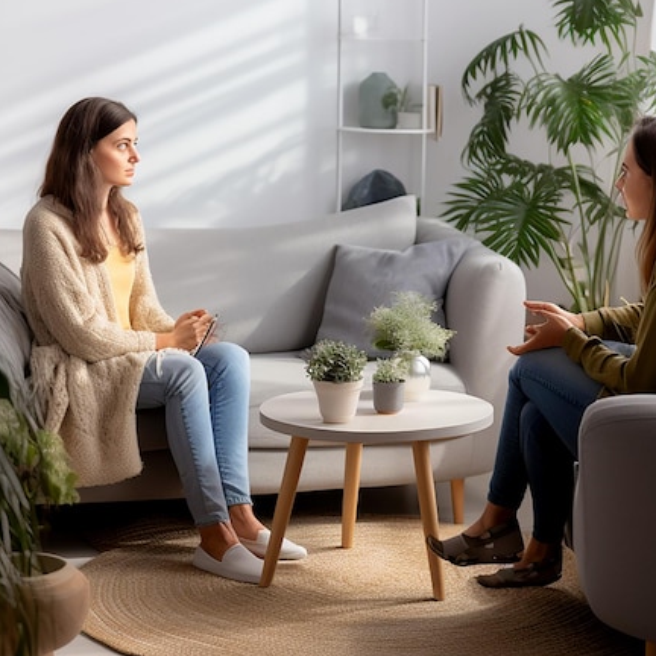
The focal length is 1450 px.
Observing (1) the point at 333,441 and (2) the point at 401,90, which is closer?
(1) the point at 333,441

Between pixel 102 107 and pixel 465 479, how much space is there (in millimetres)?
1591

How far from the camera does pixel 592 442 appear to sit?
2.64 m

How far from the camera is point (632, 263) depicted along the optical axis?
18.4 ft

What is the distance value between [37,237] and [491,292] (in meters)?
1.28

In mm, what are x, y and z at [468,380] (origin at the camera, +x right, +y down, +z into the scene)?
(397, 148, 4080)

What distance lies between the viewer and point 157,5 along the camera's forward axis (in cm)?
536

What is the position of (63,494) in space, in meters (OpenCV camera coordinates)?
(-0.50, 0.31, 2.74)

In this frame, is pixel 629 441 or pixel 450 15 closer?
pixel 629 441

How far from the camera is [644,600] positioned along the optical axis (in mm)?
2650

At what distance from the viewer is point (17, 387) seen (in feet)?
6.26

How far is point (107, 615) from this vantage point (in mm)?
3260

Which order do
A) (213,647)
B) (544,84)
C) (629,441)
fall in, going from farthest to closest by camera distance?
1. (544,84)
2. (213,647)
3. (629,441)

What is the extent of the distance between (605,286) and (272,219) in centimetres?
130

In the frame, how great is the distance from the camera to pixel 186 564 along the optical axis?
363cm

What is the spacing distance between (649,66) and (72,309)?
2.45 m

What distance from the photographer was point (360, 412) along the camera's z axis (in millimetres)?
3435

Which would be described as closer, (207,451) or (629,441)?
(629,441)

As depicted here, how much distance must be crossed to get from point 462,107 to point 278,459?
2.36m

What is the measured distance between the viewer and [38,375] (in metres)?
3.52

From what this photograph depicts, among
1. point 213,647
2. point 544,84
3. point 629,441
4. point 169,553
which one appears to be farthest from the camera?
point 544,84

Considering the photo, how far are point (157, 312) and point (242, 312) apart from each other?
55 cm

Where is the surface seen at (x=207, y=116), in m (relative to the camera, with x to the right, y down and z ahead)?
(-0.46, -0.80, 5.45)
